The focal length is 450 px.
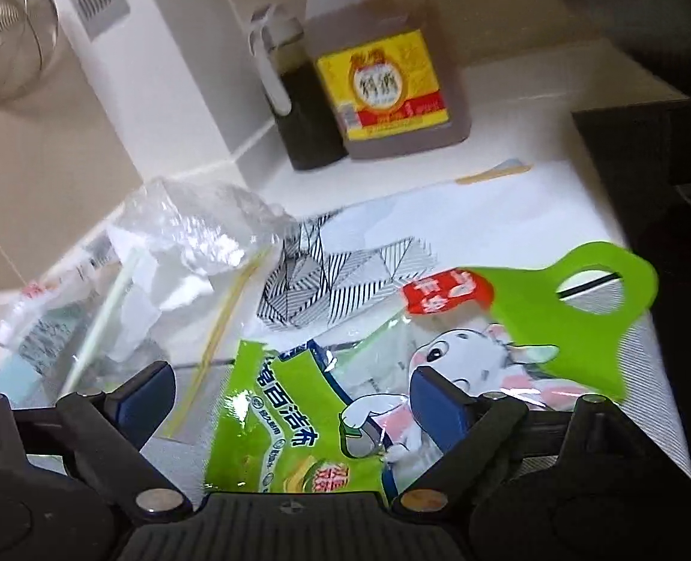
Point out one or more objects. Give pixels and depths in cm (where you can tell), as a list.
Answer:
- dark dispenser bottle (298, 104): 46.2 cm
- green wrapper (298, 428): 17.8 cm
- crumpled clear plastic bag (196, 230)

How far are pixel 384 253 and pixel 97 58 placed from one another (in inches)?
16.88

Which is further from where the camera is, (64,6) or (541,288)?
(64,6)

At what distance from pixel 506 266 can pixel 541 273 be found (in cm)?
2.3

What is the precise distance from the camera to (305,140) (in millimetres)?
493

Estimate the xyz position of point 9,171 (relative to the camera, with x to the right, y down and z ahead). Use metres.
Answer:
(-0.348, -0.114, 0.366)

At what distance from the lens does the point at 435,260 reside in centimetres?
26.8

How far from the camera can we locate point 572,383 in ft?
0.51

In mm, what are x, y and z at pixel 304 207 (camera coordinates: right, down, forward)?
(-40, -73, 446)

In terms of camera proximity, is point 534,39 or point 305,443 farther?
point 534,39

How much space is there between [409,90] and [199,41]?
0.24m

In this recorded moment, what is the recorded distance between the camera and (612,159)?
1.009 feet

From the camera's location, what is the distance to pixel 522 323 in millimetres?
186

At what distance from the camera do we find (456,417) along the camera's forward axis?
0.10 metres

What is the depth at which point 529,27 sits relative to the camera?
42.7cm

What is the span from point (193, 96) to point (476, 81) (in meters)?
0.33

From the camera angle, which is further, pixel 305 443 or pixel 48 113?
pixel 48 113

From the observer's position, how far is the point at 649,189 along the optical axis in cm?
25.9
